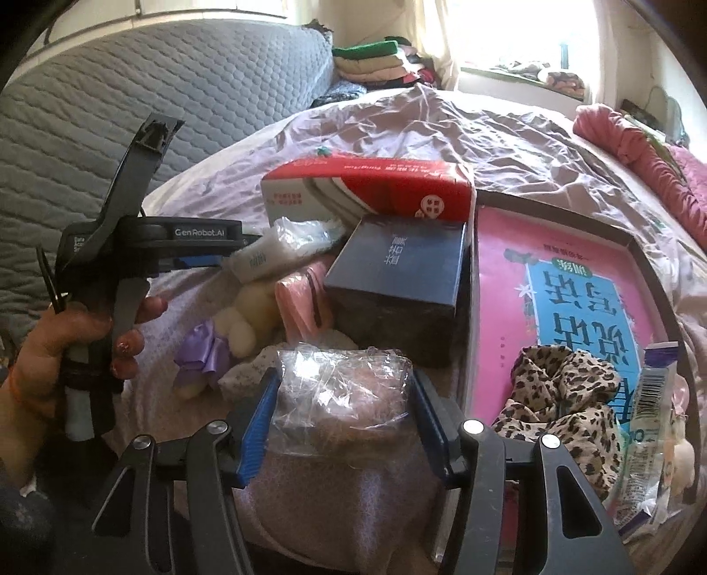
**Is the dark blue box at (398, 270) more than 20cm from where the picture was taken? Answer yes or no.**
No.

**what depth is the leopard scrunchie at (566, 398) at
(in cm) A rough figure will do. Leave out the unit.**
10

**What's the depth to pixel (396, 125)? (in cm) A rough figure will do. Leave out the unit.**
52

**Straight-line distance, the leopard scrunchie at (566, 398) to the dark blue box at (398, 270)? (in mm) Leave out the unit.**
114

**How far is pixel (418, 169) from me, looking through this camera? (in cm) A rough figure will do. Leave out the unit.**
18

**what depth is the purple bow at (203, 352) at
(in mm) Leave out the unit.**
136

